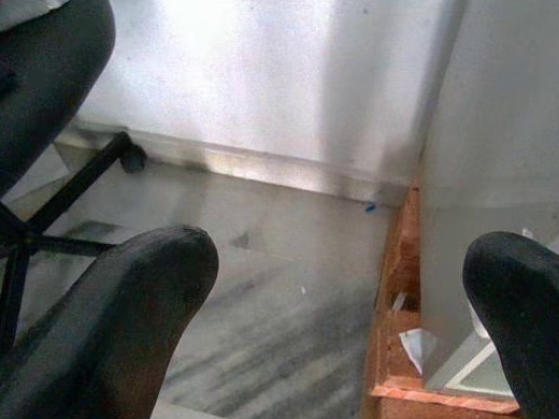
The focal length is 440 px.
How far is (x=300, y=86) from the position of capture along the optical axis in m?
0.760

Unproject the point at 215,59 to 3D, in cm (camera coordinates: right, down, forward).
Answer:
(-10.8, -25.5, 76.6)

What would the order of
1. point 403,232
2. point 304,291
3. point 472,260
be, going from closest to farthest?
point 472,260 → point 403,232 → point 304,291

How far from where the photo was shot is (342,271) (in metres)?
0.843

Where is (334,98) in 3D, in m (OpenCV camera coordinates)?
(0.096, -0.191, 0.760)

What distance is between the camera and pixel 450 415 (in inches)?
23.86

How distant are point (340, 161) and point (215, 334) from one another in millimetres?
406

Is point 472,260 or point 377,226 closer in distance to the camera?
point 472,260

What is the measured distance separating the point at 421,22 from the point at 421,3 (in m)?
0.026

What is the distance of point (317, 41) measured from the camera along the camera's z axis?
0.685 metres

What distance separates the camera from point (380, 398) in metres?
0.644

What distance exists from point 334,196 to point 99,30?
1.758 ft

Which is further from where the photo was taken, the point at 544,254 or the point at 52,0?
the point at 52,0

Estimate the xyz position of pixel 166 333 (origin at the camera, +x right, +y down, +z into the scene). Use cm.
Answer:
(-2.1, 2.4, 8.4)

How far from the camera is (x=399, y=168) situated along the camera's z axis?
84.3cm

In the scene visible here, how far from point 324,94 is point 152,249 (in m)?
0.714

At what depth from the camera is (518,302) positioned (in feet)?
0.260

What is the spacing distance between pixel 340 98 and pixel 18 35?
0.463 meters

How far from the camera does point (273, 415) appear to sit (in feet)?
2.317

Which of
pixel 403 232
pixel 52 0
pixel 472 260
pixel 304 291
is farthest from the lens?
pixel 304 291

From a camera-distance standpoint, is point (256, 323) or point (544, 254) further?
point (256, 323)

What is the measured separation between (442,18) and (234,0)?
30.3 cm

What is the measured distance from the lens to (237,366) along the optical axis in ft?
2.484
